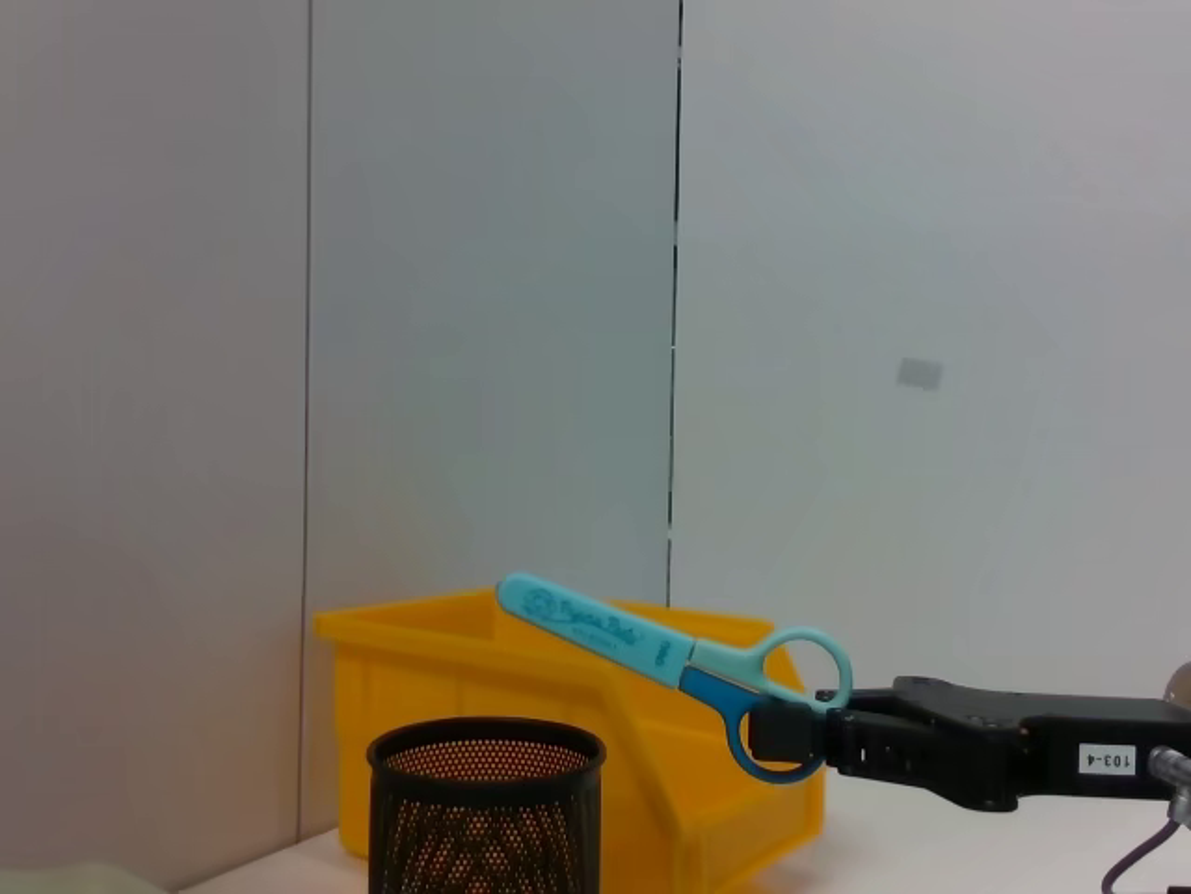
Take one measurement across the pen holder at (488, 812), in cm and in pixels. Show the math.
Actual size: about 7.6 cm
Edges: (369, 805), (600, 805)
Apparent size = 600 - 369 = 231 px
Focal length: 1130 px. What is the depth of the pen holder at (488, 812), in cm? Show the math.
Distance = focal length * actual size / apparent size = 1130 * 7.6 / 231 = 37.2 cm
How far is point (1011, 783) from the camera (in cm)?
33.9
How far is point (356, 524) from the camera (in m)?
0.620
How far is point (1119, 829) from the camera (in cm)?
63.2
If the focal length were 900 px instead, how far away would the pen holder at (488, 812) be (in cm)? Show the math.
Distance = focal length * actual size / apparent size = 900 * 7.6 / 231 = 29.6 cm
